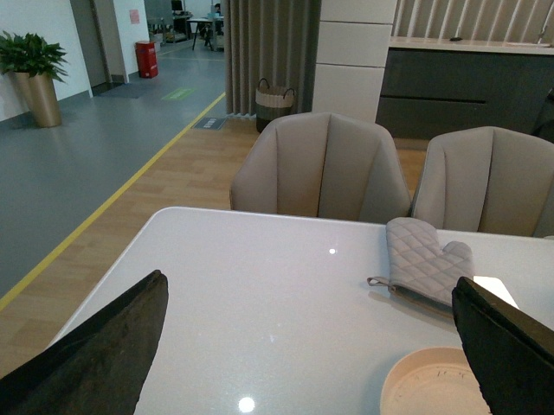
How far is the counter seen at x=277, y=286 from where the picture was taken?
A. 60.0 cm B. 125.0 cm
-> A.
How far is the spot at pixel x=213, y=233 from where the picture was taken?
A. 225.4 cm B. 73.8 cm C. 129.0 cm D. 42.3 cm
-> B.
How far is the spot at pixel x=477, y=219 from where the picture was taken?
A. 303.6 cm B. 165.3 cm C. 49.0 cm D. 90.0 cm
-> D.
